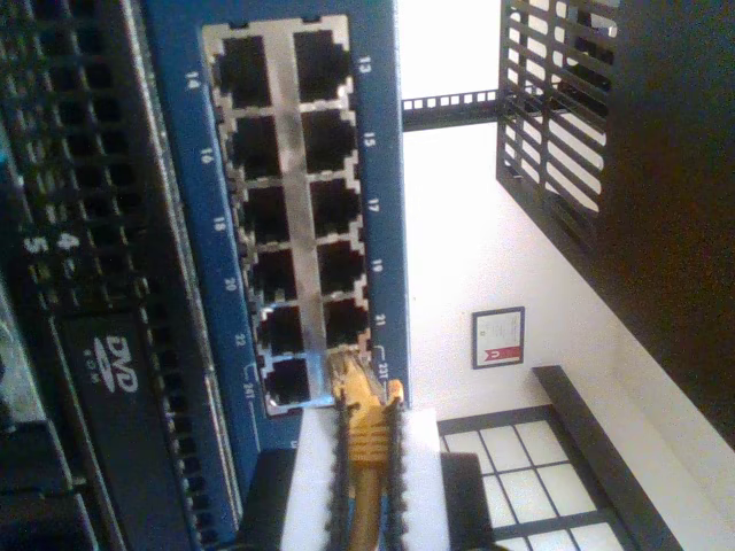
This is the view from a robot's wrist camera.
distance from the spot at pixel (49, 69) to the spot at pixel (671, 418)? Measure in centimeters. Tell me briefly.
Roughly 484cm.
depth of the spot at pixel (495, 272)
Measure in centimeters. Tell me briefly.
Approximately 434cm.
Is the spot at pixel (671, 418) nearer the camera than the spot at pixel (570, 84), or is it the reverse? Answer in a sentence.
The spot at pixel (570, 84) is nearer the lens.
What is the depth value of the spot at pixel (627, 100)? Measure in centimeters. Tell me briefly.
37cm or so.
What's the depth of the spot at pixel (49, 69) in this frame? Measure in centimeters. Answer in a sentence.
The camera is 11cm from the spot at pixel (49, 69).
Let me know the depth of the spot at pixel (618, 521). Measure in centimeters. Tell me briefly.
Roughly 400cm from the viewpoint.
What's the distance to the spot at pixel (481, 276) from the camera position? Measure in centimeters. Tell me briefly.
Depth: 433cm.
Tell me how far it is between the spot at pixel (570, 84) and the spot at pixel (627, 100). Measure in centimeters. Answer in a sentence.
My estimate is 8cm.
